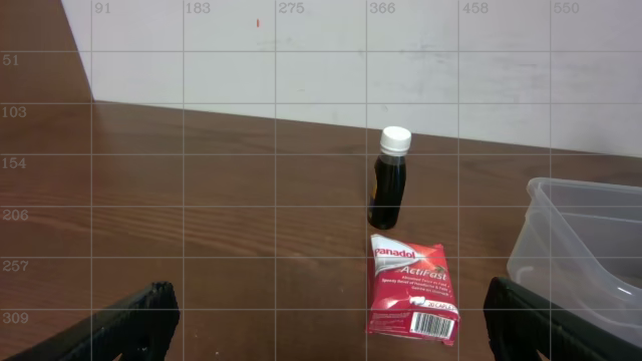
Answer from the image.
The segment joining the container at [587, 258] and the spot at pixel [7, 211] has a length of 0.558 m.
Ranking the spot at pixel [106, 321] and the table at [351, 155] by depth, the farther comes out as the table at [351, 155].
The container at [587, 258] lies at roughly 0.216 m from the camera.
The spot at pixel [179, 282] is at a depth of 0.296 m.
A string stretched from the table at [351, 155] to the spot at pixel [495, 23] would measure 0.285 m.
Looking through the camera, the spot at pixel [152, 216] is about 0.373 m away.
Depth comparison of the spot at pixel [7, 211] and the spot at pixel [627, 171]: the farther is the spot at pixel [627, 171].
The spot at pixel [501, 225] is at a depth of 0.388 m.
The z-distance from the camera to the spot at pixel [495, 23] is 0.473 m.
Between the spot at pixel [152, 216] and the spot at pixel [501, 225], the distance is 0.409 m.
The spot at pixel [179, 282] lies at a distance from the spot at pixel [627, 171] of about 0.659 m.
